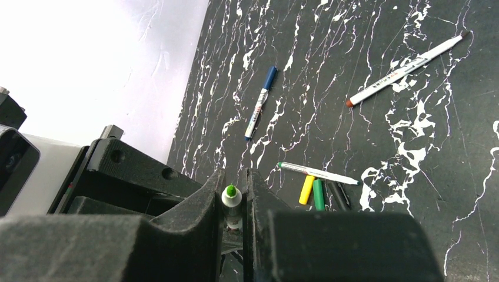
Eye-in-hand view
- If the camera fired its flash, would the green cap at (229,192) catch more of that light than the yellow cap at (309,180)?
- Yes
- Moving the yellow cap at (309,180) and the green cap at (229,192) only sideways so that one eclipses the other as seen from the camera, which does the eclipsing, the yellow cap at (309,180) or the green cap at (229,192)?
- The green cap
- Assuming the lens faces south, is the yellow cap at (309,180) east or west of the green cap at (229,192)?
- West
- Holding the yellow cap at (309,180) still, which way must the gripper be shifted, right or left as the camera sees it, to end up at the yellow cap at (309,180)?
- Right
